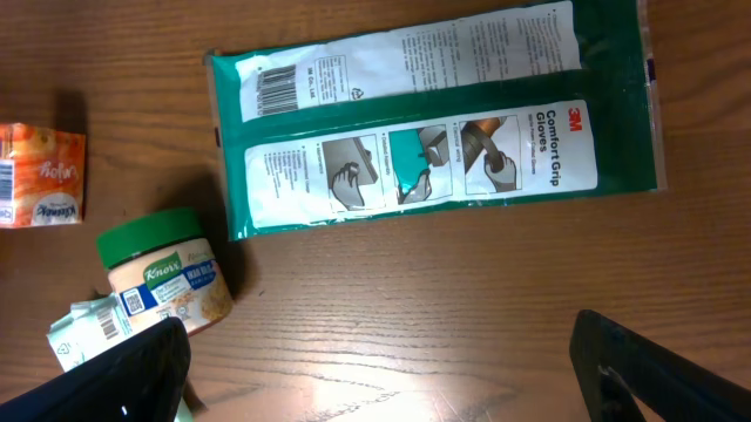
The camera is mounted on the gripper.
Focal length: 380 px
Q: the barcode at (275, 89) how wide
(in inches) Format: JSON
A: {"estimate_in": 1.2}
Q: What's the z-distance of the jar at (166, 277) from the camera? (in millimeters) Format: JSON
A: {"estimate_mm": 243}
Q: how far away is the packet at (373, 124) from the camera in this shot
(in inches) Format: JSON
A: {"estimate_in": 10.4}
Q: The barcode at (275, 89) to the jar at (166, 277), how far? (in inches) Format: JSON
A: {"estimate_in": 5.9}
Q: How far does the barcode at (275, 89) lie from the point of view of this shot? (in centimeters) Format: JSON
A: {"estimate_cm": 27.7}
